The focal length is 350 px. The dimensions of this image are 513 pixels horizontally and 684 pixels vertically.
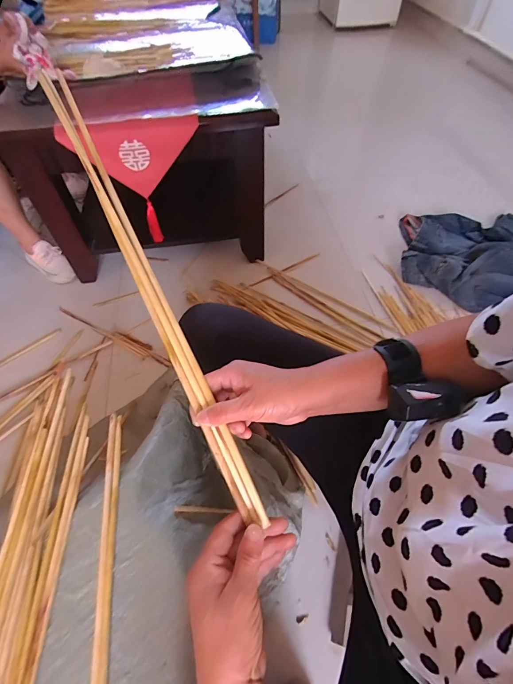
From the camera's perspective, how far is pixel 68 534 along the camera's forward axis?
0.485 meters

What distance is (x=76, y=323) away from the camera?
1.066 m

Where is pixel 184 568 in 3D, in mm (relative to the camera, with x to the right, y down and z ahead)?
(-97, 308, 470)

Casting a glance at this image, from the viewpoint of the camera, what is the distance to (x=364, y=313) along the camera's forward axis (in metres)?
1.053

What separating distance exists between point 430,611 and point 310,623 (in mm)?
471

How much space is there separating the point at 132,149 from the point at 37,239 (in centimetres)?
56.3

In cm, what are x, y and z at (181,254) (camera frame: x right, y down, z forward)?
(-26.9, -31.7, 124.6)

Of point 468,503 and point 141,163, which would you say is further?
point 141,163

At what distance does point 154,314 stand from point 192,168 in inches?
28.17

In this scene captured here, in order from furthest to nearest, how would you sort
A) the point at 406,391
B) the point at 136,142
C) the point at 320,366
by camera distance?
the point at 136,142
the point at 320,366
the point at 406,391

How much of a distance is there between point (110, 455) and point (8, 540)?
6.10 inches

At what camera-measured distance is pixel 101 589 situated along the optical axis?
17.40 inches

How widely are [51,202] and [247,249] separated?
0.580 metres

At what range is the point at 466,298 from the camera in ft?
3.500

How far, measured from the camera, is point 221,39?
3.693 ft

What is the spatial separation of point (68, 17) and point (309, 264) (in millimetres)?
1352

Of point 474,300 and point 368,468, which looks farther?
point 474,300

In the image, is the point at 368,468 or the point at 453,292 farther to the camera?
the point at 453,292

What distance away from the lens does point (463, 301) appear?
106.9cm

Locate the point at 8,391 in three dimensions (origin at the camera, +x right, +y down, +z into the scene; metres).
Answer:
(-0.660, 0.132, 0.921)

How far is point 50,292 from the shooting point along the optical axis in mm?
1162

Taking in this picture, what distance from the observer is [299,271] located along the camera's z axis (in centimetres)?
116.9

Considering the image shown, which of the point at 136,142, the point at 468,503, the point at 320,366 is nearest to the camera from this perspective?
the point at 468,503
